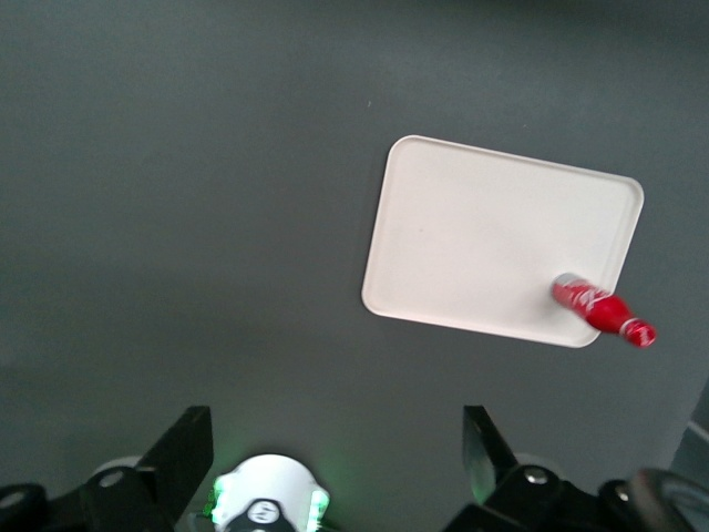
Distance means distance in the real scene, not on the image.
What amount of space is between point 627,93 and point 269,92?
0.455m

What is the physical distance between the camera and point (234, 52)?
1.697ft

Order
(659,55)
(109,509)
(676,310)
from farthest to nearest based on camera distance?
(676,310) → (659,55) → (109,509)

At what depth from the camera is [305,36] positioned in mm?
515

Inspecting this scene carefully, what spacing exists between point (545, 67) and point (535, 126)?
0.072 m

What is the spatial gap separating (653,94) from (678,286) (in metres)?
0.271

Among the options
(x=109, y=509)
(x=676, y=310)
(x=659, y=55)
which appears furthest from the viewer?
(x=676, y=310)

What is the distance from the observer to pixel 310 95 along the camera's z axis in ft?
1.743

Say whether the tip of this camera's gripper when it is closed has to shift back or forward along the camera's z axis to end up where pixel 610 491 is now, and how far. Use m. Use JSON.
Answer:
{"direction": "back", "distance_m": 0.066}

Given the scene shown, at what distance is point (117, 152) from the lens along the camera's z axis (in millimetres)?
541

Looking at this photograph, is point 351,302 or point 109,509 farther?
point 351,302

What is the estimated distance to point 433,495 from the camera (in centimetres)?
68.0

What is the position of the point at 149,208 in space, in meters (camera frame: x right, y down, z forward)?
(-0.278, -0.076, 0.561)

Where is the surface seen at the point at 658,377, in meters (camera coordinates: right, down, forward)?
(0.454, 0.168, 0.642)

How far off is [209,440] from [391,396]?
0.522 m

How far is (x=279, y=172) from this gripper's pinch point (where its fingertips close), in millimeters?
445

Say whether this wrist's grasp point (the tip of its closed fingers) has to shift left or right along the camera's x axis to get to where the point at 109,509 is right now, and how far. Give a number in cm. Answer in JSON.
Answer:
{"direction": "left", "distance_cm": 4.1}

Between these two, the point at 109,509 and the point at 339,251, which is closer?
the point at 109,509

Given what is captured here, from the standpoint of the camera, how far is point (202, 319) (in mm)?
601

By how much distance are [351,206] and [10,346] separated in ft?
1.716

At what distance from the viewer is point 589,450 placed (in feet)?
2.193

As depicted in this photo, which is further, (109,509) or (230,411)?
(230,411)

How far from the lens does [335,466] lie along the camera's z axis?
66.3cm

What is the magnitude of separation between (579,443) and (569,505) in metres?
0.688

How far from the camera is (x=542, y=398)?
645mm

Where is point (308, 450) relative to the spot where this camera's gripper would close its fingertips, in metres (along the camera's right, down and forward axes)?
(-0.069, 0.230, 0.501)

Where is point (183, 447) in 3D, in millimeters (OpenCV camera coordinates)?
(-50, 51, 121)
